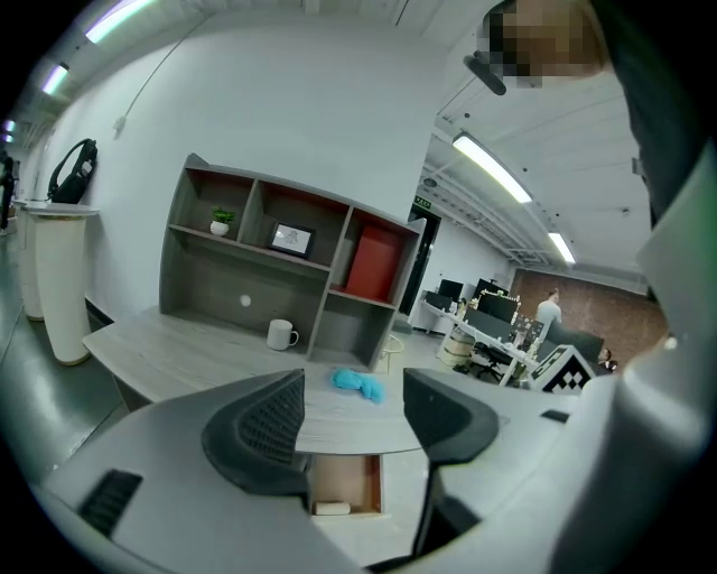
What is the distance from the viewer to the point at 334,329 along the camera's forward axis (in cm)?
70.7

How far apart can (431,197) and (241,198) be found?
347.5 centimetres

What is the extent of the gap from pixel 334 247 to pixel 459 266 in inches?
158.87

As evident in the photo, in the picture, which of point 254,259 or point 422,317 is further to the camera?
point 422,317

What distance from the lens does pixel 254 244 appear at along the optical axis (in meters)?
0.55

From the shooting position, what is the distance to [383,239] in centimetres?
63.7

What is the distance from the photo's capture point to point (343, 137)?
560 millimetres

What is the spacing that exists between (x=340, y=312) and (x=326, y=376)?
0.863 ft

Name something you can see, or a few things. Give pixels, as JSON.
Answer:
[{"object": "drawer", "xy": [343, 479]}]

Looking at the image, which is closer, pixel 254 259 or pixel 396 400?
pixel 396 400

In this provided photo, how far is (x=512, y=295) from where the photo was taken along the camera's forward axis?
3713 millimetres

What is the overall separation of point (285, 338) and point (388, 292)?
439 mm

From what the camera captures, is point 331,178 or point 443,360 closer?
point 331,178

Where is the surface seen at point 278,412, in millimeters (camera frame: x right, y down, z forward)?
(-35, 56, 60)

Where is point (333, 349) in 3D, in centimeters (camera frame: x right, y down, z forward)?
(-10.8, 28.2, 71.7)

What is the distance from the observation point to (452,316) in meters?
2.56

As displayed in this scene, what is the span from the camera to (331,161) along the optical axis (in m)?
0.57

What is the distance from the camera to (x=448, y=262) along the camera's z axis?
366.7 centimetres
